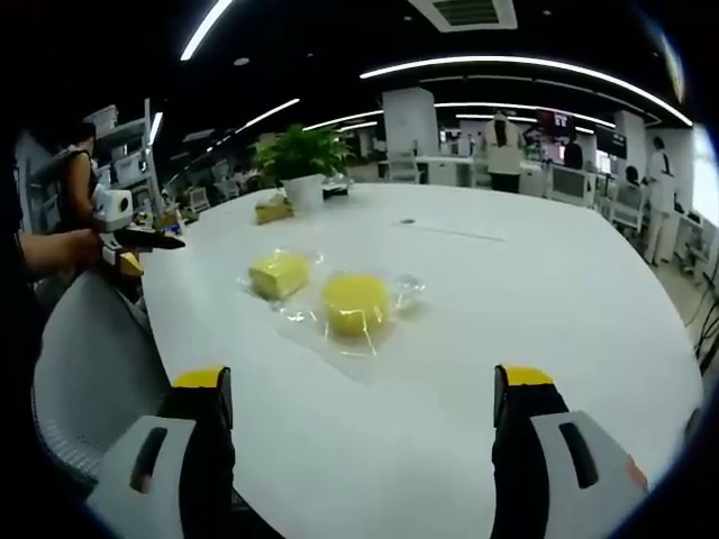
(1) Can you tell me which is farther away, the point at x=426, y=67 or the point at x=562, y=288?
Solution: The point at x=426, y=67.
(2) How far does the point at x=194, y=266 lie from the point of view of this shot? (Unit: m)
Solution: 0.516 m.
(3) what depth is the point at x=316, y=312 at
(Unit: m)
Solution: 0.308 m.
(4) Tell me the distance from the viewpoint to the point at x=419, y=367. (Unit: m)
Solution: 0.209 m.
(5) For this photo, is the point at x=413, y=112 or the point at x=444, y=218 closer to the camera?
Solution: The point at x=444, y=218.
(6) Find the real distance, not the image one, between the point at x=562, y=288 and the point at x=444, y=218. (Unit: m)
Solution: 0.380 m.
